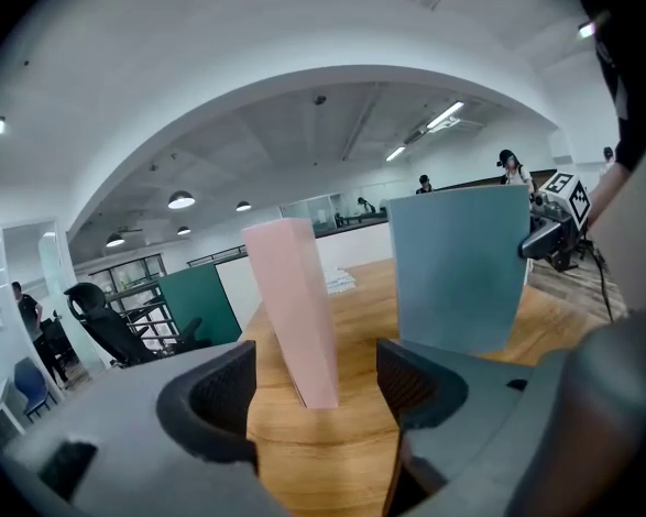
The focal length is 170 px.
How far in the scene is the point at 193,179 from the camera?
3889mm

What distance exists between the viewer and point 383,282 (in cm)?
71.6

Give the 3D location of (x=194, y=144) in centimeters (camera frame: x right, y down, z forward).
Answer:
(-277.6, -251.1, 260.6)

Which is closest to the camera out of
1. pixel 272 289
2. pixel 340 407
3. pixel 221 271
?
pixel 272 289

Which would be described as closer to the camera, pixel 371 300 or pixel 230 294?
pixel 371 300

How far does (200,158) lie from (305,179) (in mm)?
3704

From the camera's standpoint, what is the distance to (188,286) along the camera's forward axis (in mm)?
993

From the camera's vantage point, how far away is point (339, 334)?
44.1 centimetres

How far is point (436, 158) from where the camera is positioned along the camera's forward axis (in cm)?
458.5

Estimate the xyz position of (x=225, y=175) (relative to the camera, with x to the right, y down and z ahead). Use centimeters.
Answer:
(-315.1, -271.8, 455.5)

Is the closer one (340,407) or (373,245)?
(340,407)

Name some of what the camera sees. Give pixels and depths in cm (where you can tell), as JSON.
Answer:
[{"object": "blue box", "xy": [460, 265]}, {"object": "pink box", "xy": [294, 310], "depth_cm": 20.1}]

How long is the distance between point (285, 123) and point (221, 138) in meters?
1.497

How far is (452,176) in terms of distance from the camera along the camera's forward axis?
13.798 feet

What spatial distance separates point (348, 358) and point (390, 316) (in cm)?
19.4

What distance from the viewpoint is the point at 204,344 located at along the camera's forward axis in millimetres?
983

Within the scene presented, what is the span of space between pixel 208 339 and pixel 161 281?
603 mm

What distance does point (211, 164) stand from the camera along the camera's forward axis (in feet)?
12.036
